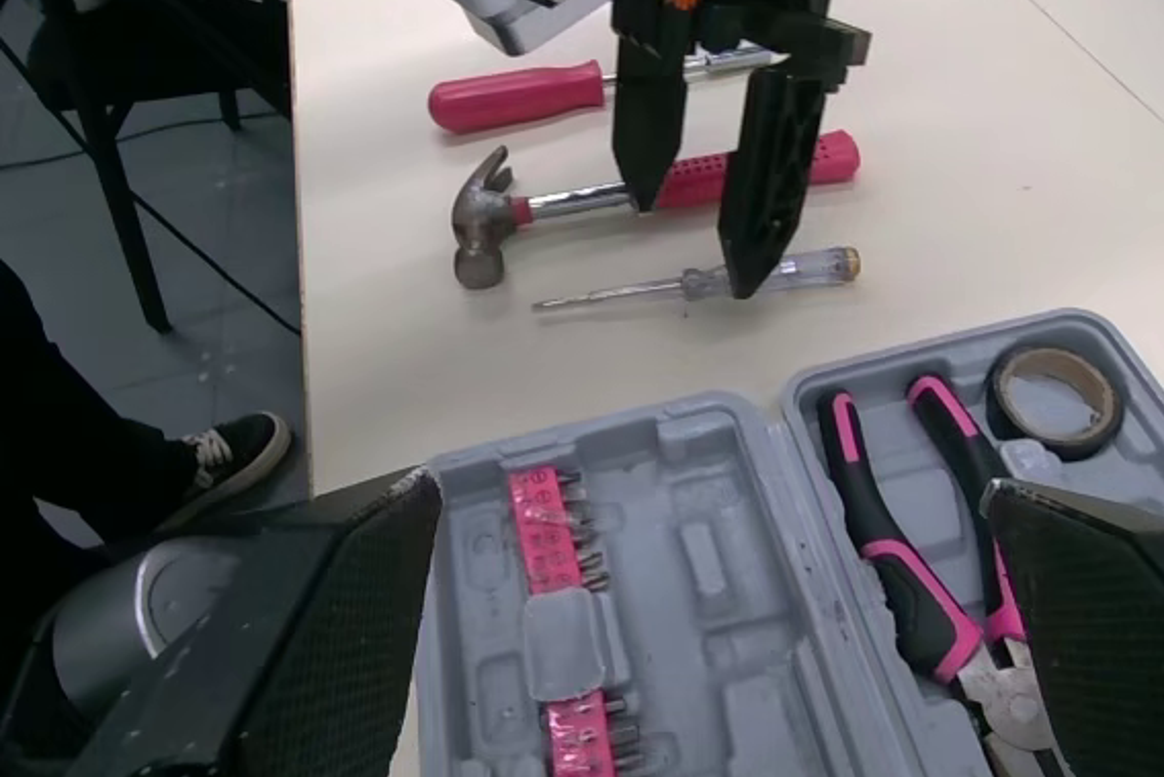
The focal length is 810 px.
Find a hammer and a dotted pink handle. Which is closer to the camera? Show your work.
Hammer: at (488, 216), depth: about 33.5 cm
Dotted pink handle: at (539, 93), depth: about 38.2 cm
Comparison: 33.5 < 38.2
Answer: hammer
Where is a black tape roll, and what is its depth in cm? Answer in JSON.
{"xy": [1072, 370], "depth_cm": 26.7}
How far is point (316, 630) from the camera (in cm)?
6.5
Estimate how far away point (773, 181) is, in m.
0.258
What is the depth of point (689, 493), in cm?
25.8
